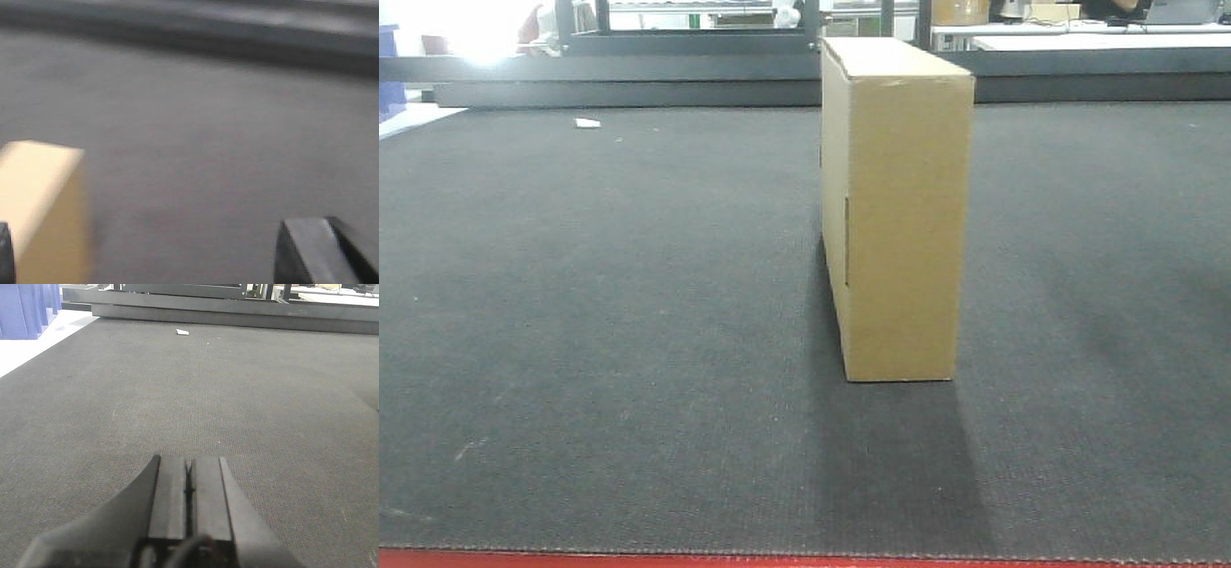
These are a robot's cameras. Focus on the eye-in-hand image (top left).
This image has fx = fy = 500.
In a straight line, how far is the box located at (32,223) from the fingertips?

25.3 centimeters.

